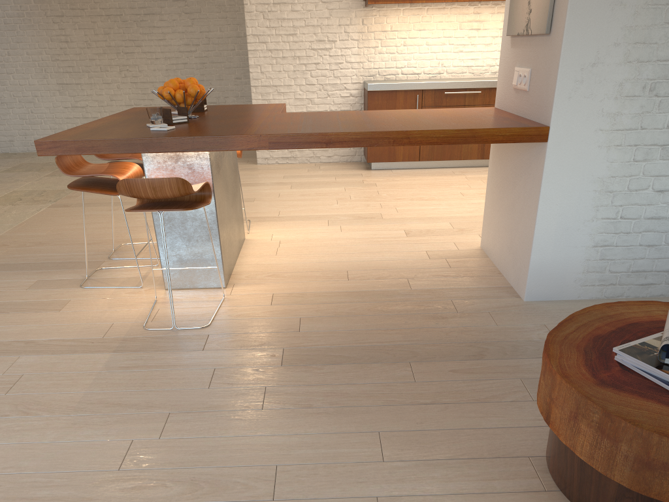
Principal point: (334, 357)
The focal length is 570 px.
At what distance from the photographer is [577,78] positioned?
2.67 metres

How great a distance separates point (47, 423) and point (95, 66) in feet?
24.4

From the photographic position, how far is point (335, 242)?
425cm

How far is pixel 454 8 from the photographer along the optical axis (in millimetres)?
6354

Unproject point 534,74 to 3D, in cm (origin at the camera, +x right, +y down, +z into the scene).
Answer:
(103, -146, 294)

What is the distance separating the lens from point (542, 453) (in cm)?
202

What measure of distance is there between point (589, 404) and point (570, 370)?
0.52 feet

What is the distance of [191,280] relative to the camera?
11.3ft

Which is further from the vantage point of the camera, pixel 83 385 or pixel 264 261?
pixel 264 261

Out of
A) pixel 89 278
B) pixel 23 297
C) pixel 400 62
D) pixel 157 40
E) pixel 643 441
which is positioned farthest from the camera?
pixel 157 40

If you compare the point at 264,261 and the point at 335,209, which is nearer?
the point at 264,261

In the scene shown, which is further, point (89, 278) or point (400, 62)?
point (400, 62)

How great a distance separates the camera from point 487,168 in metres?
6.58

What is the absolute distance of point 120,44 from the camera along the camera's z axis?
7.80m

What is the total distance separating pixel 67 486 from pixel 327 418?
951 mm

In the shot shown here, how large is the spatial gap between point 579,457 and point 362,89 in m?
6.10

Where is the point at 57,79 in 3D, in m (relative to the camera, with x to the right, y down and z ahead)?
(-3.88, -3.89, 7.99)

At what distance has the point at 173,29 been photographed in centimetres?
773

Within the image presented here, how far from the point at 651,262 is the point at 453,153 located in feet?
12.7

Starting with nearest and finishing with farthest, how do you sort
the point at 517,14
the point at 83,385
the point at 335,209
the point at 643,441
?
the point at 643,441 < the point at 83,385 < the point at 517,14 < the point at 335,209

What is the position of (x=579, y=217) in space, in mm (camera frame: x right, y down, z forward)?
(1285, -729, 2984)

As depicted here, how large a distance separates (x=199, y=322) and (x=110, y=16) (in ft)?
22.1

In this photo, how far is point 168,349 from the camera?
279cm
